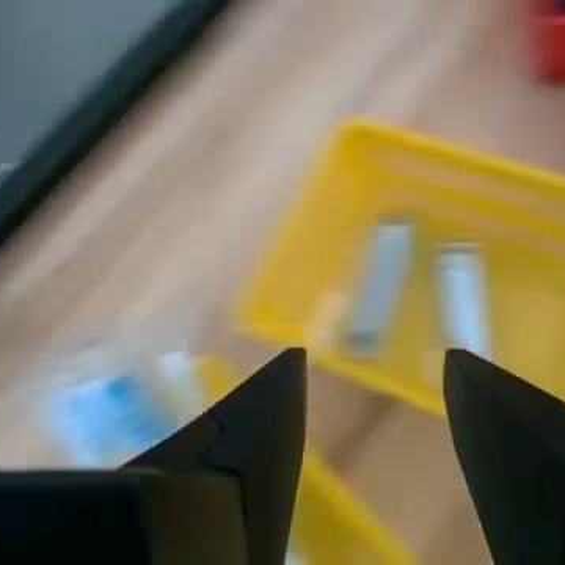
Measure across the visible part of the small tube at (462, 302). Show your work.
Real span ≈ 2.3 cm
Endpoints: (440, 305), (486, 300)
Span in pixels = √((486 − 440)² + (305 − 300)²) = 46 px
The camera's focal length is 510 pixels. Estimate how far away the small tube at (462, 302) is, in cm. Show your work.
Depth = focal length × real span ÷ span in pixels = 510 × 2.3 ÷ 46 = 25.5 cm
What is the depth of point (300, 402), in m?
0.096
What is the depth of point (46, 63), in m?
0.360
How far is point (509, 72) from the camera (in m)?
0.305
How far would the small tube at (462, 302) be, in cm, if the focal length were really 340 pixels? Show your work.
Depth = focal length × real span ÷ span in pixels = 340 × 2.3 ÷ 46 = 17.0 cm
